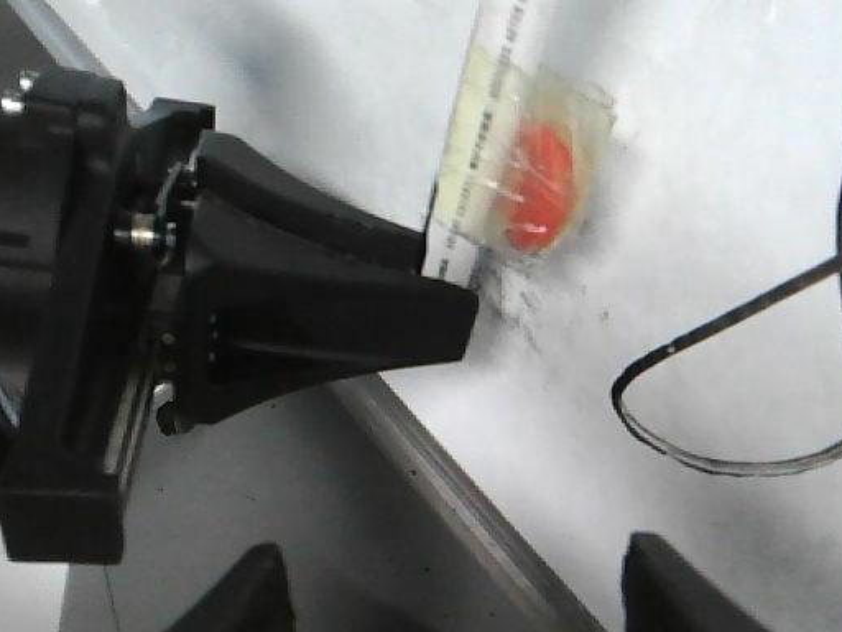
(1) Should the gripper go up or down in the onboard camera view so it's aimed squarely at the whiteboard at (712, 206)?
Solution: up
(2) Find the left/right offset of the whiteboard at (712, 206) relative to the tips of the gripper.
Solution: 0.059 meters right
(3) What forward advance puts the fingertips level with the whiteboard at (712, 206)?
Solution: about 0.081 meters
